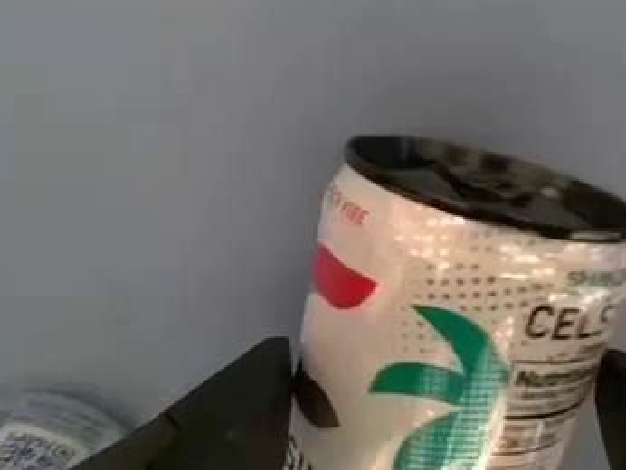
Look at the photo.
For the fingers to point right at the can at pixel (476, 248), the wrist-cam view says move up.
